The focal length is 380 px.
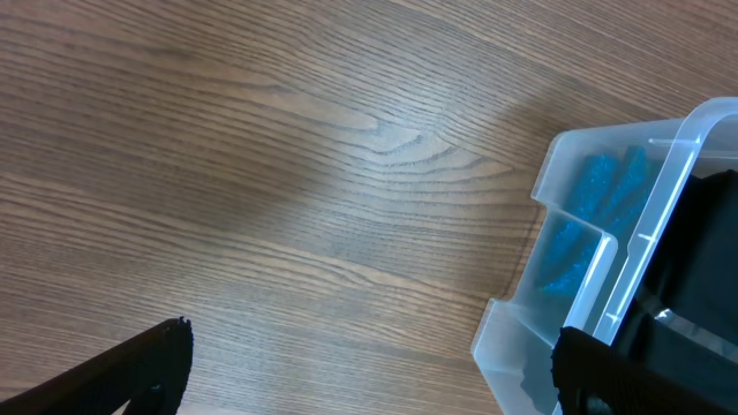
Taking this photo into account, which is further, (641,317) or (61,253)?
(61,253)

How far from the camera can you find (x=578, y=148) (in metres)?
0.328

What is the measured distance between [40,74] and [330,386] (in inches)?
13.11

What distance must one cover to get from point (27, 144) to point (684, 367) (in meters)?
0.485

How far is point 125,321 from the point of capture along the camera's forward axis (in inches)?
11.82

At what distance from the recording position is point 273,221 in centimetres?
30.5

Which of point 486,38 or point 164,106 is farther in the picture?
point 486,38

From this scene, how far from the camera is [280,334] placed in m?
0.328

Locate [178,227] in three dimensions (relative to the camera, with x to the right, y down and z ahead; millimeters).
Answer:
(-152, 15, 293)

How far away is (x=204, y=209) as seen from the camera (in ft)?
0.962

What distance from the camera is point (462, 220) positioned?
0.336m

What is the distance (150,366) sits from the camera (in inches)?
3.08

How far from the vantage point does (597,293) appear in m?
0.244

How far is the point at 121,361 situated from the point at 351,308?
273mm

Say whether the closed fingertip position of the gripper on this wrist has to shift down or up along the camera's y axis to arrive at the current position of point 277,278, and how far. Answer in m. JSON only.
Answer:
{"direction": "down", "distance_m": 0.025}

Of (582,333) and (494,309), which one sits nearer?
(582,333)

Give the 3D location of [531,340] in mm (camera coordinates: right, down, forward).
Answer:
(153, 127, 358)

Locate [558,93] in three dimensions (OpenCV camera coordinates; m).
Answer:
(0.164, -0.101, 0.327)

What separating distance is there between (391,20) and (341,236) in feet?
0.581

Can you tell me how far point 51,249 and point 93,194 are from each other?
0.054m

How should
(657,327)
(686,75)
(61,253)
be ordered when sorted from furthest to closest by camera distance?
(686,75) → (61,253) → (657,327)

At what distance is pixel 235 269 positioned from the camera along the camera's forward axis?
1.011ft

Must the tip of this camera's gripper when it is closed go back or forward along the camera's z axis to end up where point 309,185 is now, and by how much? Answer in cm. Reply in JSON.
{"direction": "forward", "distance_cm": 20.9}

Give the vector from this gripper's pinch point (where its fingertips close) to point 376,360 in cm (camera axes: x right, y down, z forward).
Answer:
(0.5, 10.8, 25.6)

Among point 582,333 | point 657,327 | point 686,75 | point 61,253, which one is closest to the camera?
point 582,333

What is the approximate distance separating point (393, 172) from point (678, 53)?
0.287m

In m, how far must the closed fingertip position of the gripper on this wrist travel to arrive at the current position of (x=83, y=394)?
0.058
